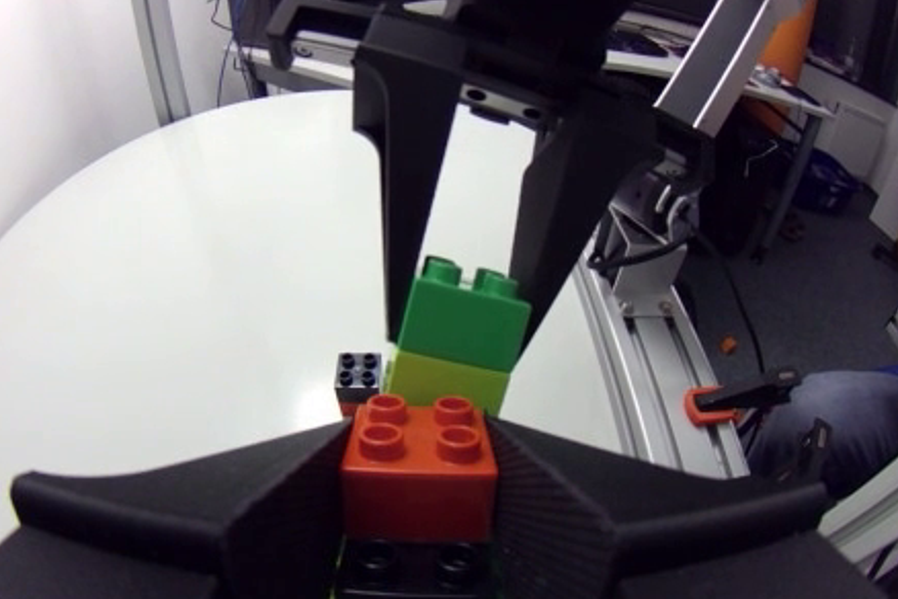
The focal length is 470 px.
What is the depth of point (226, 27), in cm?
125.8
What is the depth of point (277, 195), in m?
0.567
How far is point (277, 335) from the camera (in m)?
0.402
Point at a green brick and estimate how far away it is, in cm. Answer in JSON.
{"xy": [466, 321], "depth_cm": 11.4}
